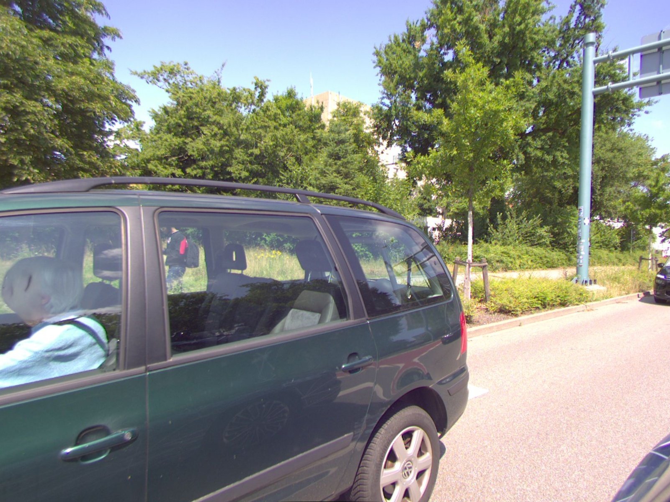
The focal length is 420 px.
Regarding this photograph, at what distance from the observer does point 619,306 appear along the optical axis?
1101 centimetres

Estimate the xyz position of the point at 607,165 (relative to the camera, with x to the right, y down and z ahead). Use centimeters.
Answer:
(2105, -638, 3234)

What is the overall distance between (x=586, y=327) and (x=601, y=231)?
1141 inches

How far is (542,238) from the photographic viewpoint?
24.5 meters

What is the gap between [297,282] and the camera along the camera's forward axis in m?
3.69

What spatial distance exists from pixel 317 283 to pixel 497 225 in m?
24.3

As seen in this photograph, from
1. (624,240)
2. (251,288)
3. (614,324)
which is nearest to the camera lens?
(251,288)

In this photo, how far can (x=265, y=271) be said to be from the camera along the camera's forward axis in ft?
8.70

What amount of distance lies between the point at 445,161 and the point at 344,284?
5.90 meters

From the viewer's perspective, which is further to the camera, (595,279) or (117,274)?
(595,279)

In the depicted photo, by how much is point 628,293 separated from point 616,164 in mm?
29474

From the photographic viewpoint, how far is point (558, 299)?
10353mm

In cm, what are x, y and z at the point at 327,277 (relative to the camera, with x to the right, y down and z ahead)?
(-7, 23, 378)

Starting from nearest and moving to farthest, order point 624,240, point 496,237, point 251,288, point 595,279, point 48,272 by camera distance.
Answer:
point 48,272 → point 251,288 → point 595,279 → point 496,237 → point 624,240

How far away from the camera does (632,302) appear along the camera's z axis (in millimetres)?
11871

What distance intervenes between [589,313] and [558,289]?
85cm

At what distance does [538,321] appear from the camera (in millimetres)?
8647

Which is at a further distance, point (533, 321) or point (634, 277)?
point (634, 277)

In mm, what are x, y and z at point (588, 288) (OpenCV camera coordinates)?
(6791, 979, 11279)

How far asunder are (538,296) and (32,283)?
10.0 m

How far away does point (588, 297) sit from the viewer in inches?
441

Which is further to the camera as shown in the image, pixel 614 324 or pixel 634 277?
pixel 634 277

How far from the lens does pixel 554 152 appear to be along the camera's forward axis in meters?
23.2
